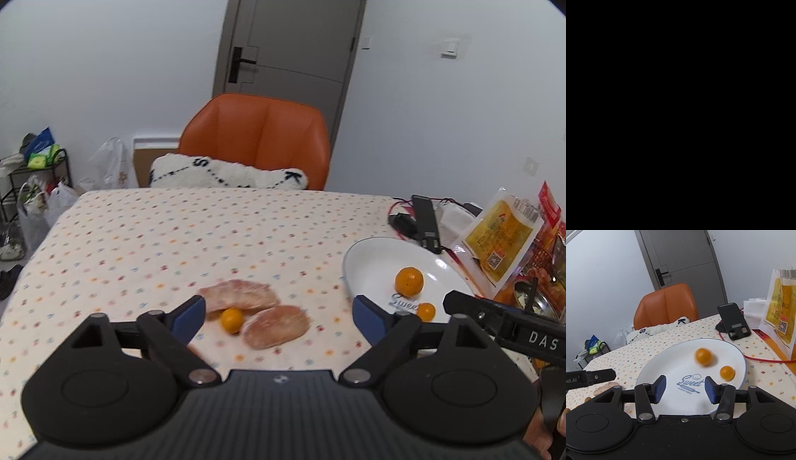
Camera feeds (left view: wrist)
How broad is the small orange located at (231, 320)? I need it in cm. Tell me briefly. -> Probably around 2.4 centimetres.
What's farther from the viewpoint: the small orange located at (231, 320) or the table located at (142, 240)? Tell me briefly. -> the table
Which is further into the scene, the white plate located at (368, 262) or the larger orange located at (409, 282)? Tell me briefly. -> The white plate is further.
